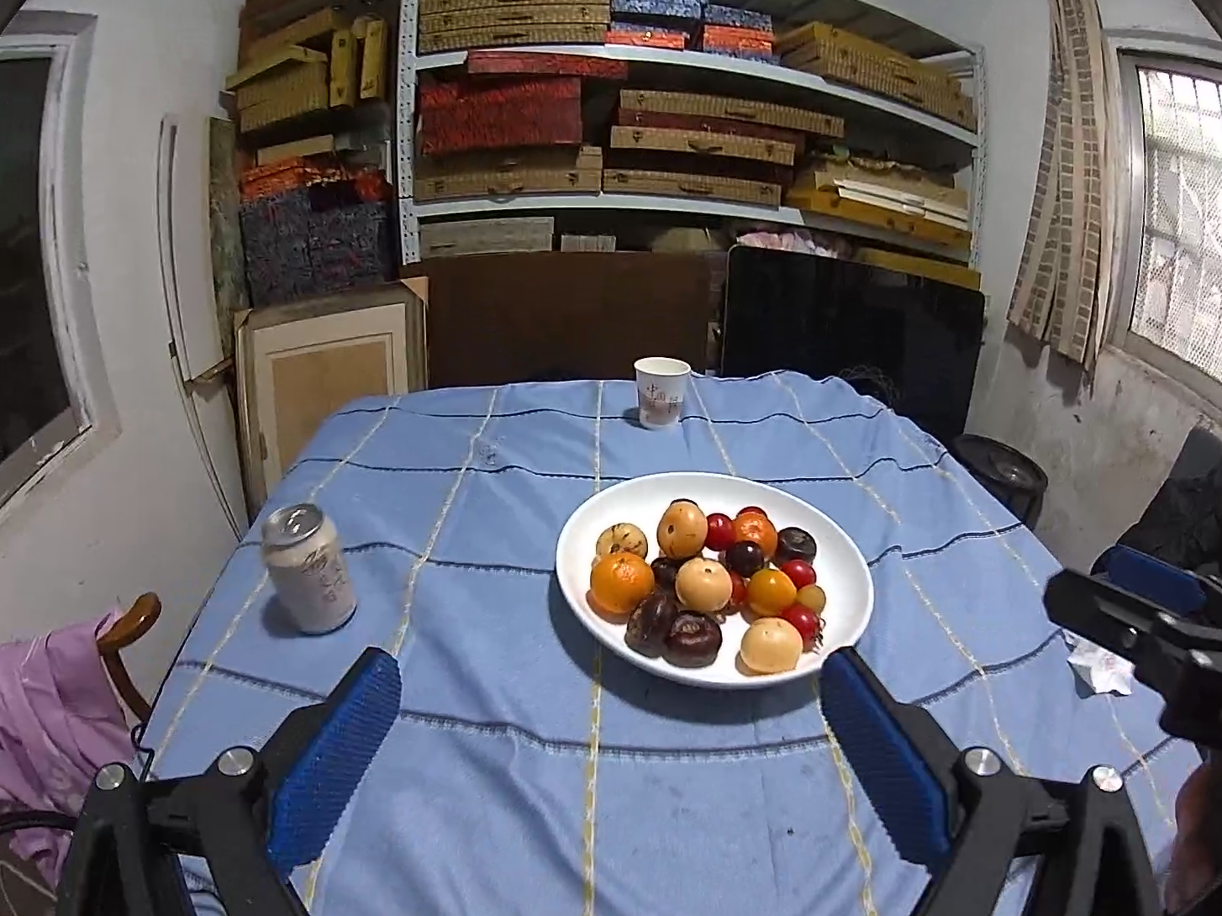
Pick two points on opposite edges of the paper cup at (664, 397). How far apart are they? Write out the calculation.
True size ≈ 9.1 cm
Opposite edges: (661, 357), (667, 425)
Size in pixels = √((667 - 661)² + (425 - 357)²) = 68 px
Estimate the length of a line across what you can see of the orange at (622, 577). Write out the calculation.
True size ≈ 4.6 cm
Opposite edges: (596, 603), (642, 559)
Size in pixels = √((642 - 596)² + (603 - 559)²) = 64 px
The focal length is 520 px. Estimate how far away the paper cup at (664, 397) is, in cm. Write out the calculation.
Distance = focal length · true size / size in pixels = 520 · 9.1 / 68 = 69.6 cm
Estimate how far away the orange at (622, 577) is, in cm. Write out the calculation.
Distance = focal length · true size / size in pixels = 520 · 4.6 / 64 = 37.4 cm
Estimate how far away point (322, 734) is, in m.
0.075
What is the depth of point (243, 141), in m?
1.019
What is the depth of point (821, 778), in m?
0.272
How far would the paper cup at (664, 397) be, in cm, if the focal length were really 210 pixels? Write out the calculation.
Distance = focal length · true size / size in pixels = 210 · 9.1 / 68 = 28.1 cm
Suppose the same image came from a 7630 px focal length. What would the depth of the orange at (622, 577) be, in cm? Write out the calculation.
Distance = focal length · true size / size in pixels = 7630 · 4.6 / 64 = 548.4 cm
